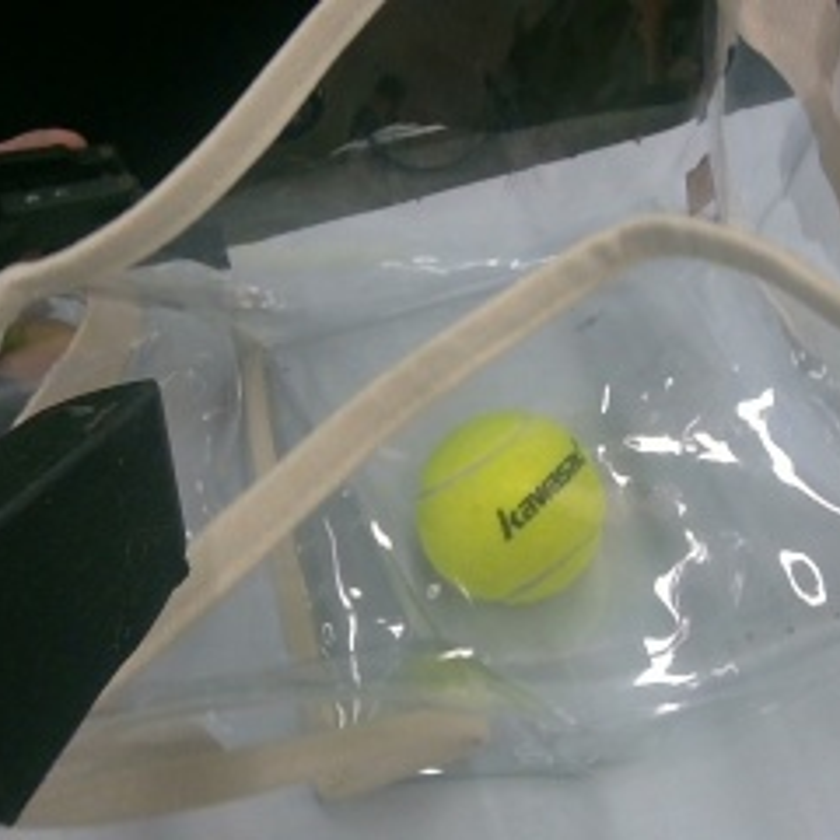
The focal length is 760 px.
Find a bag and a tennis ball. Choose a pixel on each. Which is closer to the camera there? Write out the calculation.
Bag: at (729, 183), depth ≈ 34.8 cm
Tennis ball: at (512, 488), depth ≈ 24.2 cm
Depths: 24.2 < 34.8
Closer: tennis ball
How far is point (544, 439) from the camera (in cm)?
25.3
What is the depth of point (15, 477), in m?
0.066
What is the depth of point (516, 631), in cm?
28.2
